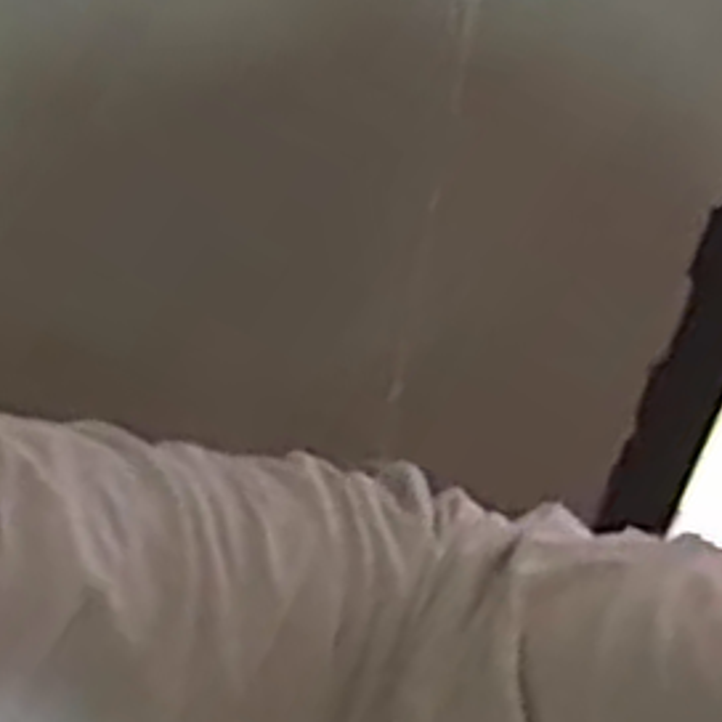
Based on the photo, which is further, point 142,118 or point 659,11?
point 142,118

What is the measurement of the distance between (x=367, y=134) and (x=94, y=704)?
0.341 meters

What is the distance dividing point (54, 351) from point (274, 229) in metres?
0.114

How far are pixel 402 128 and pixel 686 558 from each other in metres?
0.291

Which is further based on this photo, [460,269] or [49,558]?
[460,269]

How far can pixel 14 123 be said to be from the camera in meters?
0.652

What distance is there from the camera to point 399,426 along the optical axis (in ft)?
2.565

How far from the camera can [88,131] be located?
65.7 cm

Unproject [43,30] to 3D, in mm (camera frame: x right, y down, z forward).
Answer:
(-111, -116, 613)

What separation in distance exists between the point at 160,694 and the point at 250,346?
0.392m

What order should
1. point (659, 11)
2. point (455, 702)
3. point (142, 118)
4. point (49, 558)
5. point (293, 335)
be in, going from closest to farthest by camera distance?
point (49, 558), point (455, 702), point (659, 11), point (142, 118), point (293, 335)

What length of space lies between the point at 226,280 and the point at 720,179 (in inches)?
7.77

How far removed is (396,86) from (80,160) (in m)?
0.127

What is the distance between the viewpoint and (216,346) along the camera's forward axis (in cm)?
74.7

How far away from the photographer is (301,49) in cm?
61.4

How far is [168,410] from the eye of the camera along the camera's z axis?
0.775 meters

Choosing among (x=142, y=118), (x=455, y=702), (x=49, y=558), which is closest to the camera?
(x=49, y=558)

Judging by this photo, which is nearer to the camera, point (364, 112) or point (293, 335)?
point (364, 112)

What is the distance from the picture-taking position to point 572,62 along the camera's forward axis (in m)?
0.611

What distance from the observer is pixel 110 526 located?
34.9 cm

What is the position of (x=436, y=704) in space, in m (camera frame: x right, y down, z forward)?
(0.016, 0.074, 0.387)

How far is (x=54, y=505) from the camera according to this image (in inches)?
13.31

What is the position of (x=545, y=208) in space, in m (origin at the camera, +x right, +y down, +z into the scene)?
(0.070, -0.058, 0.686)
